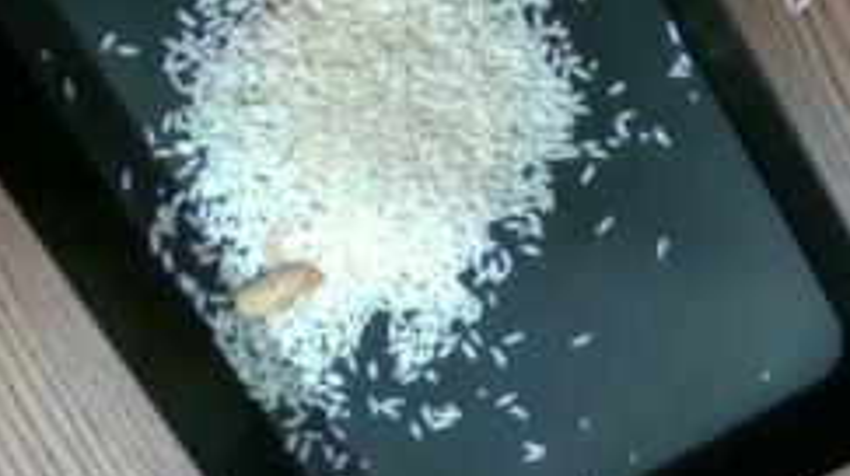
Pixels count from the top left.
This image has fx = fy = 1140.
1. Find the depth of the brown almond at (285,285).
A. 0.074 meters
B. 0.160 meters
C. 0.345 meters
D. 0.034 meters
C. 0.345 meters
